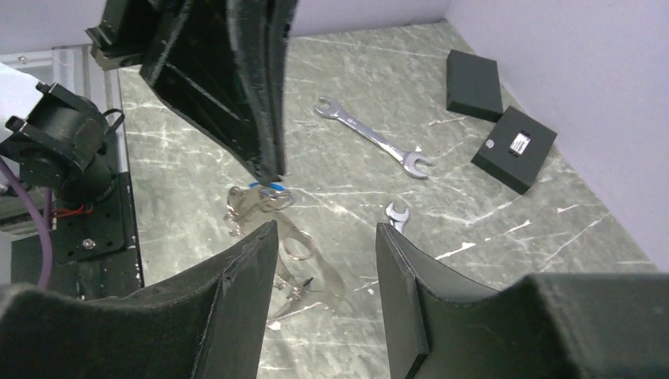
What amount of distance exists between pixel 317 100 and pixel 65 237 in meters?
0.408

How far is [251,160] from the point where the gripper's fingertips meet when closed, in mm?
70

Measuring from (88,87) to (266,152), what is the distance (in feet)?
1.713

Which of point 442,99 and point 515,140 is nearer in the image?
point 515,140

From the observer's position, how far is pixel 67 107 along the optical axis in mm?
344

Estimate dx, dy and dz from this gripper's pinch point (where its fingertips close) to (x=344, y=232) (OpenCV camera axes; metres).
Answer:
(0.011, 0.043, 0.327)

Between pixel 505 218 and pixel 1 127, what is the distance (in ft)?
2.015

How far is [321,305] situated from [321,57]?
470 millimetres

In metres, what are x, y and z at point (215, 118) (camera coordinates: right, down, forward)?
(-0.068, -0.038, 0.187)

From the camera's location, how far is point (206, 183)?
48.3 centimetres

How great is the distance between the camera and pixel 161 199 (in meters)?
0.460

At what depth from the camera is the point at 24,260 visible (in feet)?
1.272

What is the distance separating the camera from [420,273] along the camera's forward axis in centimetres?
8.5

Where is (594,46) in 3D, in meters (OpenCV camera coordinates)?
(0.409, -0.227, 0.545)

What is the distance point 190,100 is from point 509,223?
0.496 m

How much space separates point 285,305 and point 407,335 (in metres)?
0.359

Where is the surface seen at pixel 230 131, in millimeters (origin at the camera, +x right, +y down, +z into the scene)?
(-60, -31, 187)

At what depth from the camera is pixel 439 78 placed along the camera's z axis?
0.690 m

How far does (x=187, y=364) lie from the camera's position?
62mm

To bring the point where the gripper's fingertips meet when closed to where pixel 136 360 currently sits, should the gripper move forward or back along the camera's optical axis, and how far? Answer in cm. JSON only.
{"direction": "back", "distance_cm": 9.8}

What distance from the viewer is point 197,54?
0.168 m

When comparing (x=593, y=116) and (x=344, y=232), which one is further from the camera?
(x=593, y=116)

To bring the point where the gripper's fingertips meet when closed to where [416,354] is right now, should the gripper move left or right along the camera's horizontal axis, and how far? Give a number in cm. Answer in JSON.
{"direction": "right", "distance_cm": 2.2}

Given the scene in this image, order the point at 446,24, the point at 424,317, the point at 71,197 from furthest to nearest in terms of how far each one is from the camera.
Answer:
the point at 446,24
the point at 71,197
the point at 424,317

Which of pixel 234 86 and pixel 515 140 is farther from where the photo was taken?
pixel 515 140

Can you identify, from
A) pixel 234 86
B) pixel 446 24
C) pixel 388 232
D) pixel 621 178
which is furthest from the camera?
pixel 446 24

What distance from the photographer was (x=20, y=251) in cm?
39.2
